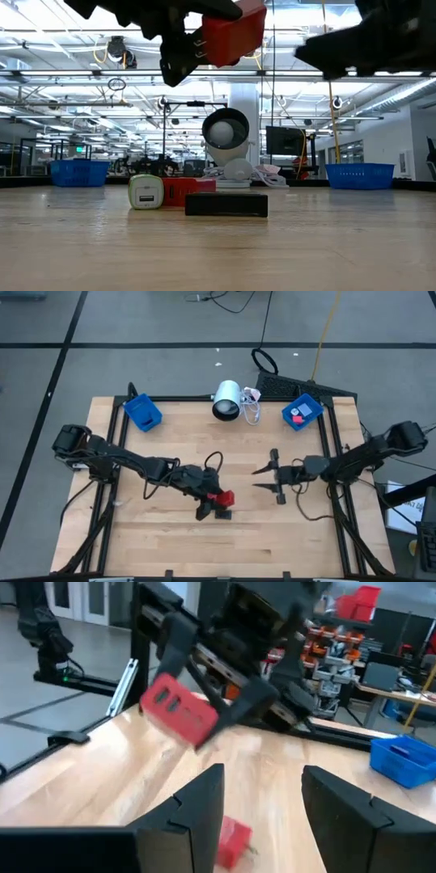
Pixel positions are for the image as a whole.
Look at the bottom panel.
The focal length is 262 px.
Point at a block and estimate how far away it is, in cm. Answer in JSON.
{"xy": [179, 710], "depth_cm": 16.8}
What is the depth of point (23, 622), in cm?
60.5
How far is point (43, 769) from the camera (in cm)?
36.4
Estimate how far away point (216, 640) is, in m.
0.227
